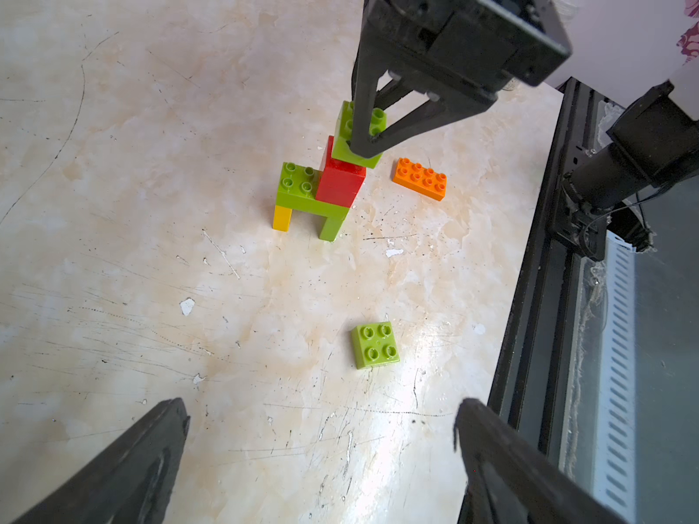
If I tell the robot to shift its gripper rightward in the camera frame, will that help it reach the long orange brick seen at (420, 178)? Answer: Yes.
Going from the bottom of the image toward the top, which do you get to later: the long orange brick seen at (420, 178) or the loose green brick seen at (375, 345)? Answer: The long orange brick.
